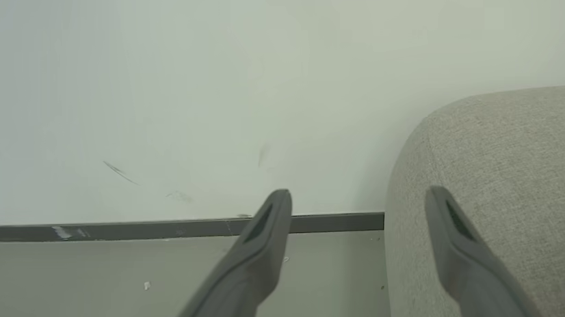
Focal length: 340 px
Input: does the spot at pixel (0, 277) sit closer to the lens than the spot at pixel (42, 123) does
(Y/N)
Output: N
Input: does the spot at pixel (265, 311) sit closer to the lens than the spot at pixel (468, 193) does
(Y/N)
Output: N
Input: does the spot at pixel (372, 162) sit closer to the lens than the spot at pixel (365, 46) does
(Y/N)
Output: N
Input: Could you estimate how far the spot at pixel (226, 301) is from the camera? A rough figure will do.
Output: approx. 0.07 metres
Input: How far from the spot at pixel (372, 162) is the spot at pixel (226, 301)? A rough figure will do.
Output: approx. 0.47 metres
